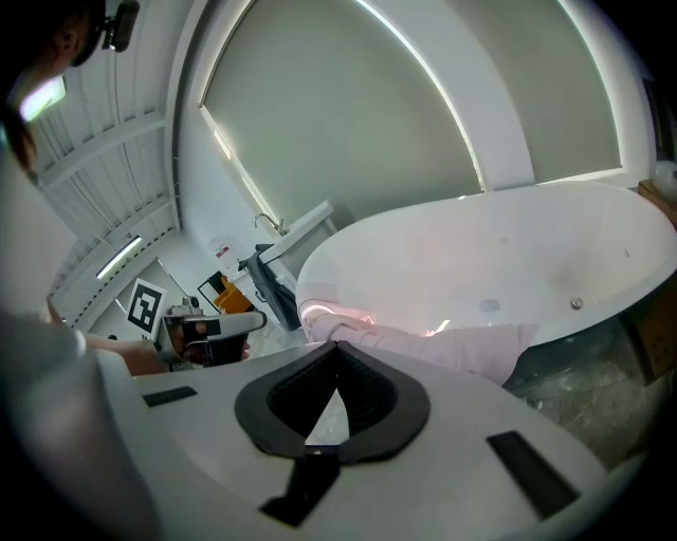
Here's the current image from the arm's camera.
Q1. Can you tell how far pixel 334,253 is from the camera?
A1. 66.3 centimeters.

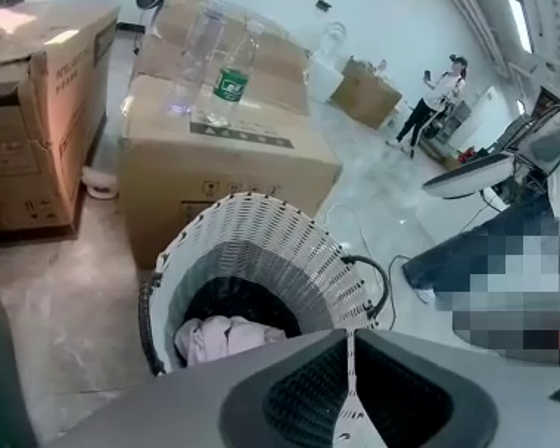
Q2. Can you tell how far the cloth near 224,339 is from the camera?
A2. 45.7 centimeters.

